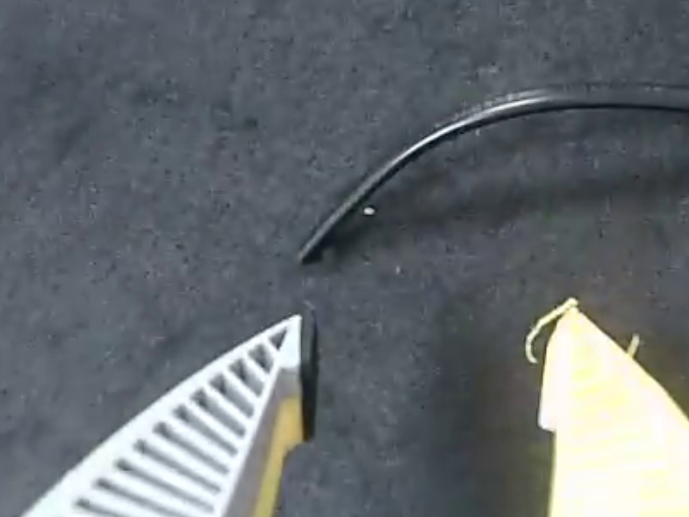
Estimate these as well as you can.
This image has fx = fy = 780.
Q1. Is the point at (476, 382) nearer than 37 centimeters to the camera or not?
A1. Yes

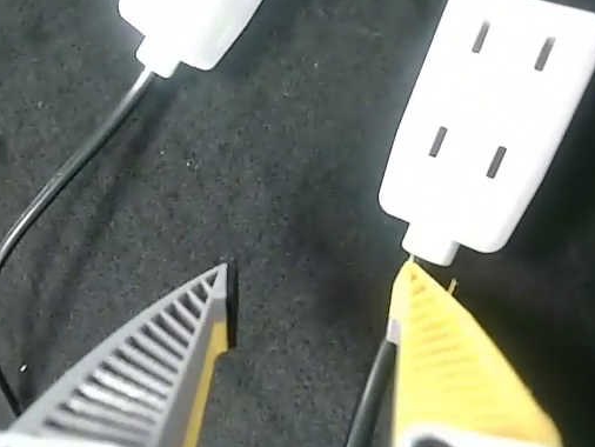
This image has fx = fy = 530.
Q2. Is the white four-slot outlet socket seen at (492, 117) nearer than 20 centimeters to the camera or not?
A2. Yes

